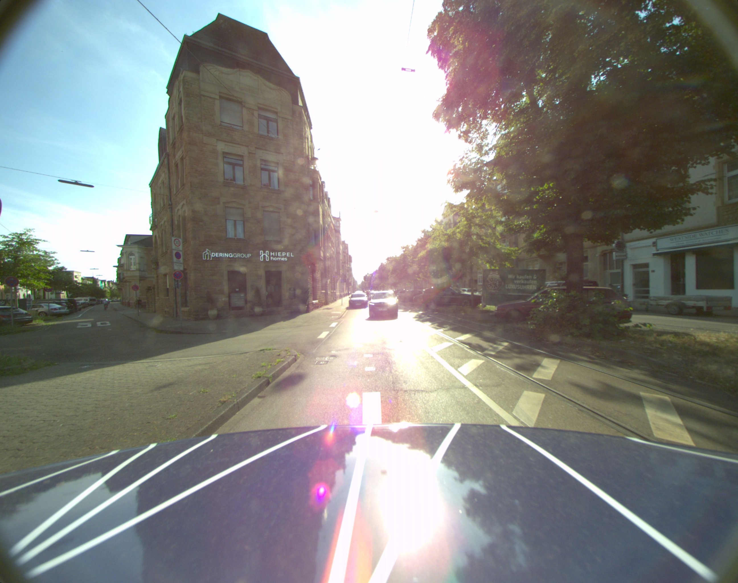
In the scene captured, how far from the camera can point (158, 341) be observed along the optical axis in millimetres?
10543

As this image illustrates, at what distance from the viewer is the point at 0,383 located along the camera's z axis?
502 cm

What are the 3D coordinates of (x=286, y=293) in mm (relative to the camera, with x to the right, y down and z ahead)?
(-5848, -33, 18146)

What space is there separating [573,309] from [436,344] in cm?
368

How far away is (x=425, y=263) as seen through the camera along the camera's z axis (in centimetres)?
2237

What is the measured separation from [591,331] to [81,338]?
19425 mm

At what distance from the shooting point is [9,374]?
17.6ft

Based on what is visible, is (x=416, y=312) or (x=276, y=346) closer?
(x=276, y=346)

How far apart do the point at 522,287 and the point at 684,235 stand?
11228 mm

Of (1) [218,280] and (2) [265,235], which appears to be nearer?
(1) [218,280]

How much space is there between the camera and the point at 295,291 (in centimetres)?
1840

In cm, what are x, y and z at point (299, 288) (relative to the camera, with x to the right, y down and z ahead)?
(-509, -42, 1855)

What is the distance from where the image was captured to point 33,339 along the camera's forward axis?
12147mm

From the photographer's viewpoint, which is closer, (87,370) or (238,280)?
(87,370)

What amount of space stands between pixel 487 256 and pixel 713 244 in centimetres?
1104

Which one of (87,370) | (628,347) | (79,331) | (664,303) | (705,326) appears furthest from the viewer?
(79,331)

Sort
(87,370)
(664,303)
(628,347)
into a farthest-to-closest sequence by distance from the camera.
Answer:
(664,303) > (87,370) > (628,347)

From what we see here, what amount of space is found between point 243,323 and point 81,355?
23.0 feet

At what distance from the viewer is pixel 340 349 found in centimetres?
755

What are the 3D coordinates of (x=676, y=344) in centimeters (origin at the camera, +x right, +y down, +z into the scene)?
(688, 113, 584)

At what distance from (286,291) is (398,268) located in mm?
18748

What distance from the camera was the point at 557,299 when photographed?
7.24m

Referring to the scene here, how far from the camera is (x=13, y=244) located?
17521 millimetres
